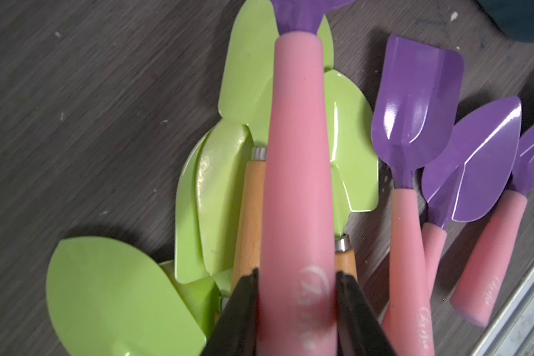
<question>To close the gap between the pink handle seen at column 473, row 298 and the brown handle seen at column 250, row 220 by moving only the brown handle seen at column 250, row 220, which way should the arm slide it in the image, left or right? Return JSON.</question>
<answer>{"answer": "right"}</answer>
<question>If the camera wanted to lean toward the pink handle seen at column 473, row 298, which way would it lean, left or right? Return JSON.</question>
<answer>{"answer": "right"}</answer>
